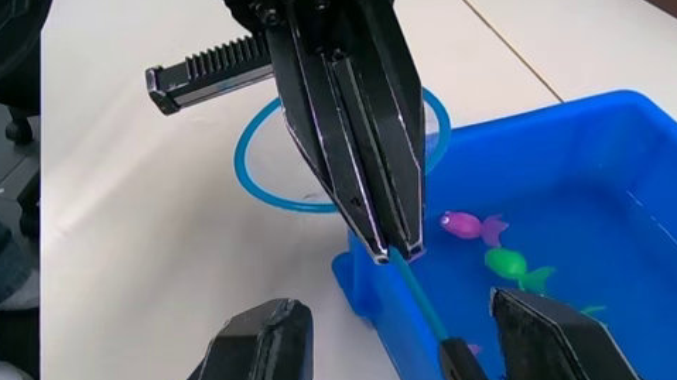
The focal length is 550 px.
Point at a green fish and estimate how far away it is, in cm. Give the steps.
Pixel: (505, 262)
Endpoints: (485, 255), (544, 281)
Size in pixels = √((544 - 485)² + (281 - 255)²) = 64 px
Physical size ≈ 3.3 cm
Distance = focal length · physical size / size in pixels = 550 · 3.3 / 64 = 28.4 cm
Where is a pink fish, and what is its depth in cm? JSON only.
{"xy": [461, 223], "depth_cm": 28.6}
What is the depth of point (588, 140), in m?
0.299
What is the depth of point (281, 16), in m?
0.145
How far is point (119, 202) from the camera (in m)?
0.332
